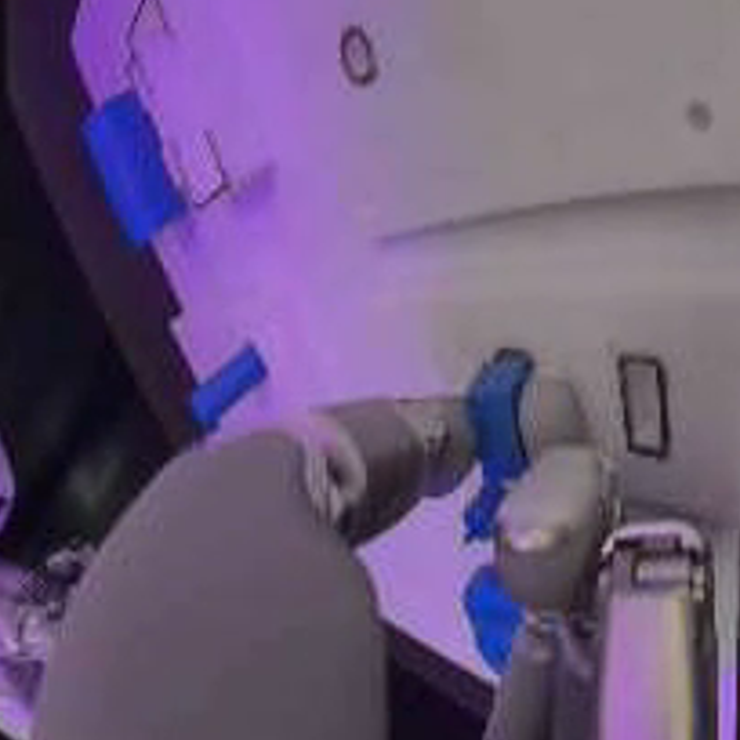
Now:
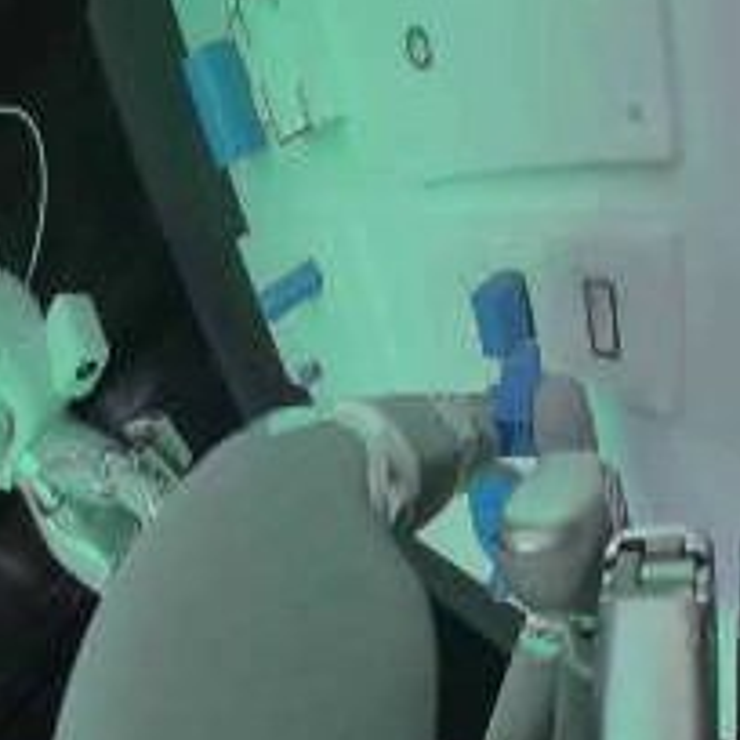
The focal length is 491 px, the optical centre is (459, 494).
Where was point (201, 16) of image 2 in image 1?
[103, 67]
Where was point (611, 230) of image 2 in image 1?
[658, 285]
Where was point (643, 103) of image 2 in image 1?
[711, 99]
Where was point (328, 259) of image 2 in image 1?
[270, 343]
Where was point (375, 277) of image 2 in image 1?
[328, 360]
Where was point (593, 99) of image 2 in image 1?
[630, 96]
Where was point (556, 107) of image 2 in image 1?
[572, 112]
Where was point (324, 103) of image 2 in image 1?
[248, 149]
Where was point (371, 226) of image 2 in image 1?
[318, 299]
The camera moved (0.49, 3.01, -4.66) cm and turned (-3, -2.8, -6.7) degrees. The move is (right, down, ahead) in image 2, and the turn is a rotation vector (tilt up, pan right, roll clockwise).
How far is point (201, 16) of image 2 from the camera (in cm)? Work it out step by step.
Match in image 1: (103, 67)
Lens distortion: too large to triangulate
Estimated depth ≈ 23.3 cm
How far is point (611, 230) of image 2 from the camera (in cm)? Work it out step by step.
Match in image 1: (658, 285)
Lens distortion: too large to triangulate
Estimated depth ≈ 14.1 cm
